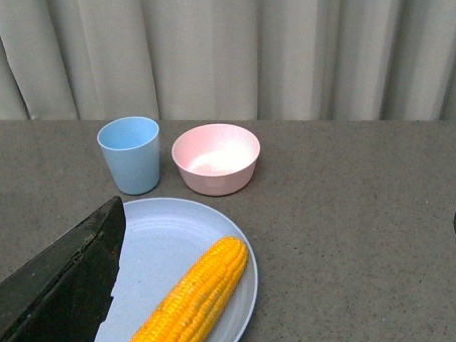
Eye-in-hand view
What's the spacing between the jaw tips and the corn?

28.1 cm

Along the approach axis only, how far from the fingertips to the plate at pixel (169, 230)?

26.6 cm

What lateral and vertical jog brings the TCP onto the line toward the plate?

left 10.3 cm; down 28.4 cm

